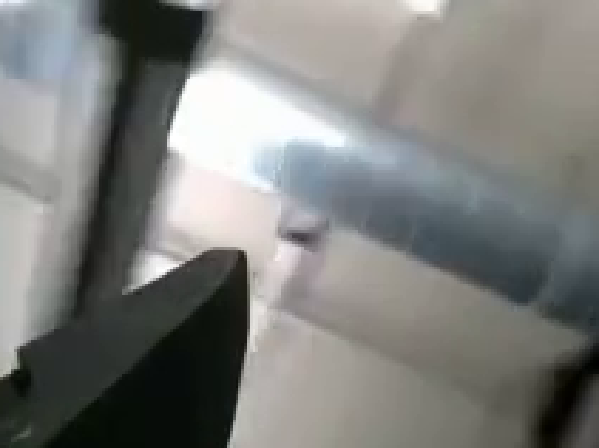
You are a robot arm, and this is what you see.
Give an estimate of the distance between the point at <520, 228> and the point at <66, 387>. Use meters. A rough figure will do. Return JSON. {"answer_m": 1.2}
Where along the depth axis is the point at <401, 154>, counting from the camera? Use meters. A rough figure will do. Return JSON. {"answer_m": 1.3}
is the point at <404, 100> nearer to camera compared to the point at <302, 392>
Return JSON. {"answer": true}
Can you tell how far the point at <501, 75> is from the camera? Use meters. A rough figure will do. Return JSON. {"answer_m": 1.2}
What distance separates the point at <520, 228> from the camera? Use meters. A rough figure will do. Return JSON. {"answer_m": 1.3}
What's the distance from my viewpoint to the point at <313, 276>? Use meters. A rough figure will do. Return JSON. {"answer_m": 1.6}
